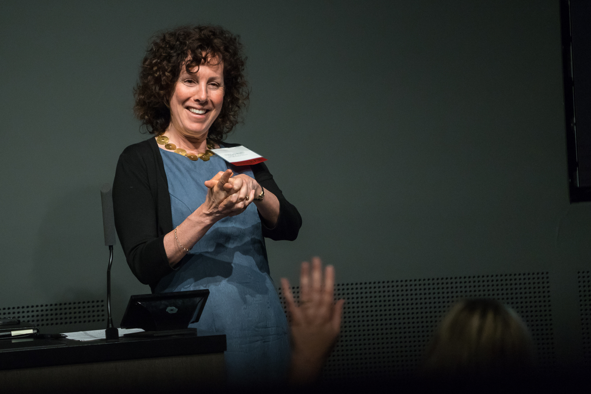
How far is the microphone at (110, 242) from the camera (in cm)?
587.7
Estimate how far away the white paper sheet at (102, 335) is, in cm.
571.3
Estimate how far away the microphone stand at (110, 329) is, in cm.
558.0
